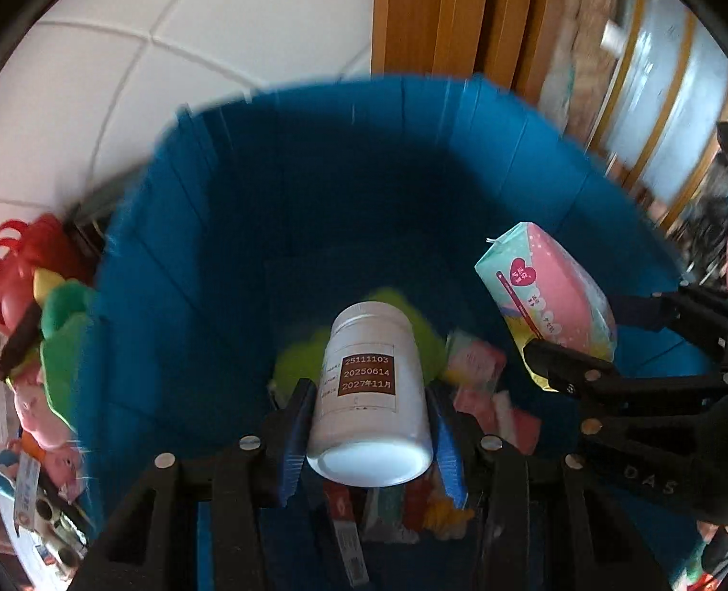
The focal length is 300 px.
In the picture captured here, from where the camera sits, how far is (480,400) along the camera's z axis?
0.28 metres

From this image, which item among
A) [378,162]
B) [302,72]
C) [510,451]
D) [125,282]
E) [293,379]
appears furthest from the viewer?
[302,72]

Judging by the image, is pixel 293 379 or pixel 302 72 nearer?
pixel 293 379

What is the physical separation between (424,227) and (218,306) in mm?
391

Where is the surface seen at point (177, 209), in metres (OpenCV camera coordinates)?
(-0.153, -0.073, 0.200)

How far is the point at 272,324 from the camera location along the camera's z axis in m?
0.42

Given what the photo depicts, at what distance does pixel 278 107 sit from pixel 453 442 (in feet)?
1.22

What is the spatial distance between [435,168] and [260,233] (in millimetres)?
292

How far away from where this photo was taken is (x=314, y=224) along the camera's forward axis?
0.45 metres

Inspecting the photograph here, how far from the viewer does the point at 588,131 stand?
63.6cm

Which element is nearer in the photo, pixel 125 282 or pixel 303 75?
pixel 125 282

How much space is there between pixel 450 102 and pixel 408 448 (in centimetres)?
42.4

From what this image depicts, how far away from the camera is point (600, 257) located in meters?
0.20

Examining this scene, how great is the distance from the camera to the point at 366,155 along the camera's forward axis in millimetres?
383

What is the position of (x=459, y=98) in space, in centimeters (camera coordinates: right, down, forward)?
(13.4, -28.1, 33.2)

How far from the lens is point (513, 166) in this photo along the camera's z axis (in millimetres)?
290

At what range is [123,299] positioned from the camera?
117 mm

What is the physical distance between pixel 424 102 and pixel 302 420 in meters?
0.40

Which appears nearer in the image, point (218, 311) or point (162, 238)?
point (162, 238)

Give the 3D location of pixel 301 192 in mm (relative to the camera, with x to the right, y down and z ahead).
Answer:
(-91, -149, 402)

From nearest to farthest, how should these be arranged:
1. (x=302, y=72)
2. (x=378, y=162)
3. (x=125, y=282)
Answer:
(x=125, y=282)
(x=378, y=162)
(x=302, y=72)

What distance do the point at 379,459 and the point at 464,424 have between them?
0.100 ft

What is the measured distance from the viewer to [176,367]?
0.15 metres
